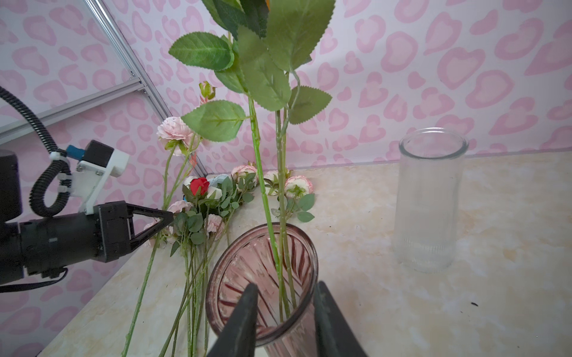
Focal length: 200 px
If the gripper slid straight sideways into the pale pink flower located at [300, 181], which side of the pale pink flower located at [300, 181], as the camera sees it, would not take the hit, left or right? right
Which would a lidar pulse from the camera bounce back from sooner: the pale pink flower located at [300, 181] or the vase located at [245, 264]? the vase
